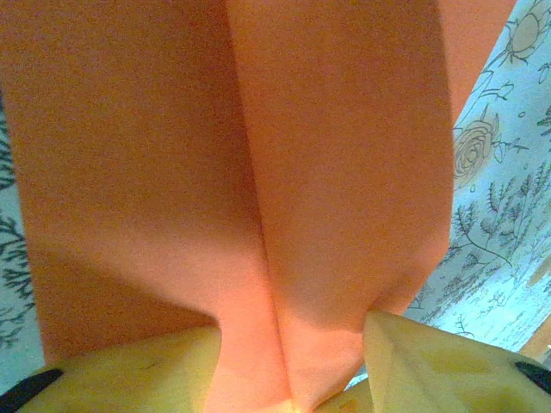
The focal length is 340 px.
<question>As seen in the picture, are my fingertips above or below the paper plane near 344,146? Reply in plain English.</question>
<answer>The fingertips appear below the paper plane near 344,146 in the picture.</answer>
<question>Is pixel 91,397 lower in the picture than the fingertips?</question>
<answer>Yes.</answer>
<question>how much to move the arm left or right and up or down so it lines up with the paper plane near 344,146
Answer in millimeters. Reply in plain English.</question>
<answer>Lining the jaws up with the paper plane near 344,146 requires a translation of 13 millimeters right and 51 millimeters up.</answer>
